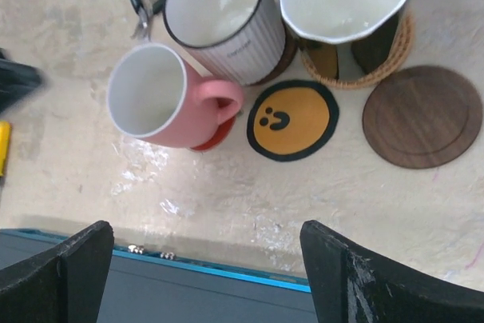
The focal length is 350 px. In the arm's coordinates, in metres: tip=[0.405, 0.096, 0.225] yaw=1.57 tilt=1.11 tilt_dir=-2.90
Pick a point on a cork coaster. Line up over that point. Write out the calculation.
Cork coaster: pixel (423, 109)
Going straight down, the gripper lands at: (303, 236)
Offset right in the picture ≈ 0.109 m
Offset up in the picture ≈ 0.105 m
Picture right, in the arm's axes = (cos(yaw), sin(yaw)) = (cos(1.57), sin(1.57)) = (0.001, 1.000)
Picture up, in the arm's axes = (-sin(yaw), cos(yaw)) = (-1.000, 0.001)
Move = offset right * picture right + offset up * picture up = 0.109 * (0.001, 1.000) + 0.105 * (-1.000, 0.001) = (-0.105, 0.109) m
New position = tip + move = (0.405, 0.096) + (-0.105, 0.109) = (0.300, 0.205) m
Distance to move = sqrt((-0.105)^2 + 0.109^2) = 0.151 m
Lined up before moving (within 0.02 m)? 0.151 >= 0.02, so no
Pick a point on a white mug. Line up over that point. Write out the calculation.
White mug: pixel (225, 25)
Going straight down, the gripper lands at: (303, 236)
Offset right in the picture ≈ -0.049 m
Offset up in the picture ≈ 0.194 m
Picture right, in the arm's axes = (cos(yaw), sin(yaw)) = (cos(1.57), sin(1.57)) = (0.001, 1.000)
Picture up, in the arm's axes = (-sin(yaw), cos(yaw)) = (-1.000, 0.001)
Move = offset right * picture right + offset up * picture up = -0.049 * (0.001, 1.000) + 0.194 * (-1.000, 0.001) = (-0.194, -0.049) m
New position = tip + move = (0.405, 0.096) + (-0.194, -0.049) = (0.211, 0.047) m
Distance to move = sqrt((-0.194)^2 + (-0.049)^2) = 0.200 m
Lined up before moving (within 0.02 m)? 0.200 >= 0.02, so no
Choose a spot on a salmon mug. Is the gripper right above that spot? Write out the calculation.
Salmon mug: pixel (169, 121)
Going straight down, the gripper lands at: (303, 236)
Offset right in the picture ≈ -0.080 m
Offset up in the picture ≈ 0.091 m
Picture right, in the arm's axes = (cos(yaw), sin(yaw)) = (cos(1.57), sin(1.57)) = (0.001, 1.000)
Picture up, in the arm's axes = (-sin(yaw), cos(yaw)) = (-1.000, 0.001)
Move = offset right * picture right + offset up * picture up = -0.080 * (0.001, 1.000) + 0.091 * (-1.000, 0.001) = (-0.091, -0.080) m
New position = tip + move = (0.405, 0.096) + (-0.091, -0.080) = (0.314, 0.016) m
Distance to move = sqrt((-0.091)^2 + (-0.080)^2) = 0.121 m
Lined up (within 0.02 m)? 0.121 >= 0.02, so no
